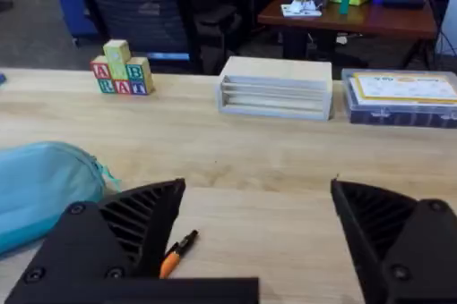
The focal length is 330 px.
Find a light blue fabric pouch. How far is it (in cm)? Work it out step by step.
Location: (29, 179)
Endpoints: (21, 146), (39, 236)
Span in the image = √((39 - 21)² + (236 - 146)²) = 92 px
Physical span ≈ 9.5 cm
Distance from the camera = focal length × physical span / span in the image = 330 × 9.5 / 92 = 34.1 cm
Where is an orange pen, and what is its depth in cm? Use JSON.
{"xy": [180, 249], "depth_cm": 33.3}
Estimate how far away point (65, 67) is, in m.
2.698
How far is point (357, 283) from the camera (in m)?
0.310
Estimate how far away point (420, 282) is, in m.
0.104
